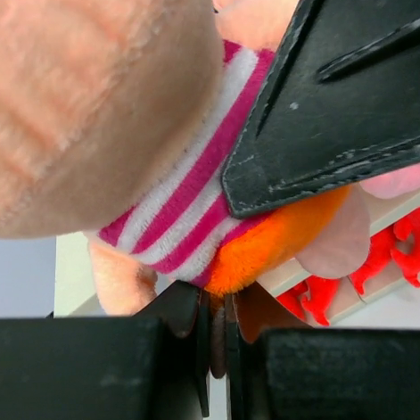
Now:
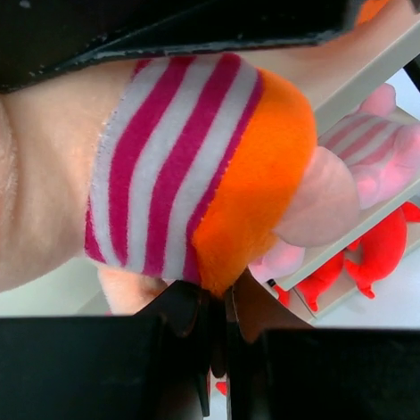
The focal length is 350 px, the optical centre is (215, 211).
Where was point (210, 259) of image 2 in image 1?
moved
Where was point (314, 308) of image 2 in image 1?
[361, 294]
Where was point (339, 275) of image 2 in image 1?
[387, 263]
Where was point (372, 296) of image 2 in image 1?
[418, 285]
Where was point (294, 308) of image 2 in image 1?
[344, 292]
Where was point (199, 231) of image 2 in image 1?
moved
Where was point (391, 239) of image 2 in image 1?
out of view
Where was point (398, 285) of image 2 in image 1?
out of view
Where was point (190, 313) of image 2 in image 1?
on the gripper
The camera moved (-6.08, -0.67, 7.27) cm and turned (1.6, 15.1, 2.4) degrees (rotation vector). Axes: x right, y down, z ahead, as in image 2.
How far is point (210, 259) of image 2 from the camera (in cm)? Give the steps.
Match in image 1: it moved, so can't triangulate
Depth ≈ 9.6 cm
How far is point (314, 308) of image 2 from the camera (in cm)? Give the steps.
Match in image 1: (361, 294)
Lens distortion: small
Without the rotation = (361, 294) rotated by (-1.6, -15.1, -2.4) degrees = (265, 294)
Parallax in x = 265 - 314 = -49 px
Pixels from centre = 265 - 215 = 50 px
Depth = (focal length * move right - pixels from centre * move ahead) / parallax = (350 * (-6.08) - 50 * 7.27) / (-49) = (-2128 - 363.5) / (-49) = -2491.5 / (-49) = 50.8 cm
